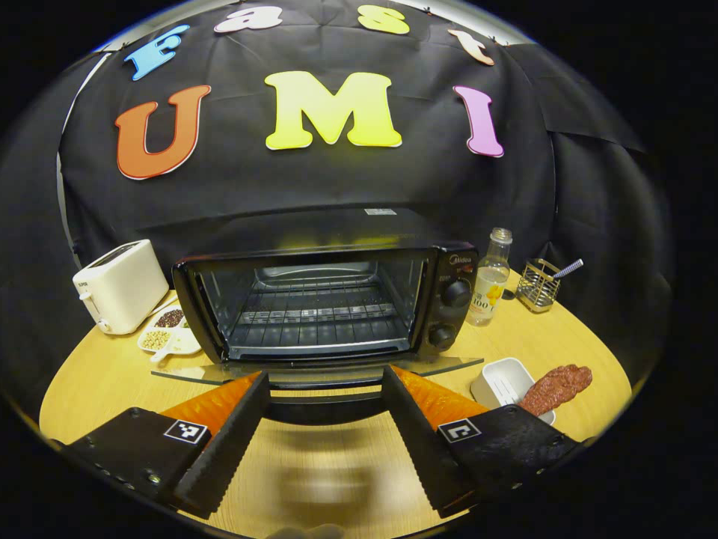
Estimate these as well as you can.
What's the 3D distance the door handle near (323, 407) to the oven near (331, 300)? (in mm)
About 265 mm apart.
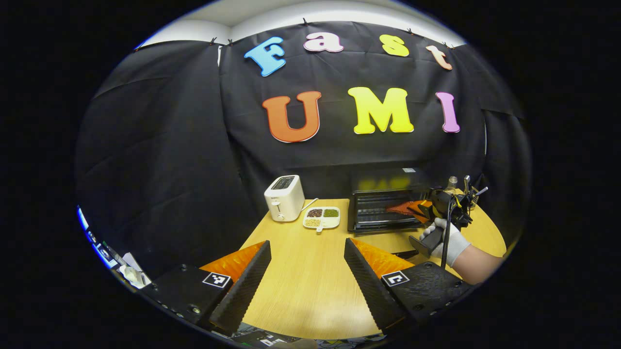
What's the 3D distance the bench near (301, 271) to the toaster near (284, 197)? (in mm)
About 314 mm apart.
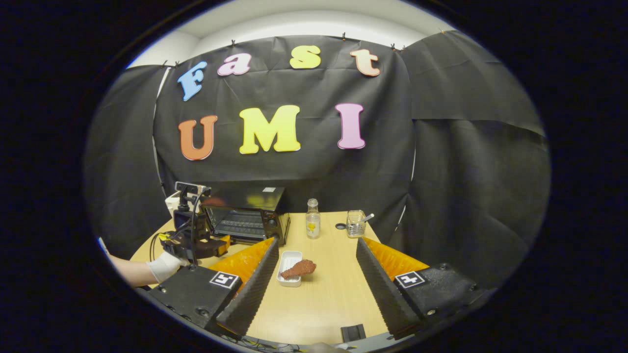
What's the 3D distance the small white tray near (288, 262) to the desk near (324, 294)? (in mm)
About 180 mm apart.
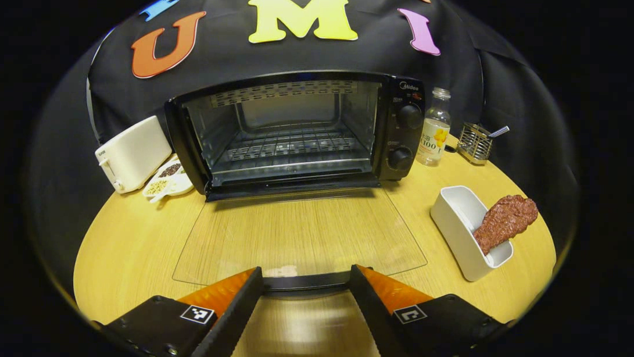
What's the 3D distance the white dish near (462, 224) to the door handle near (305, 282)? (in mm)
About 180 mm apart.
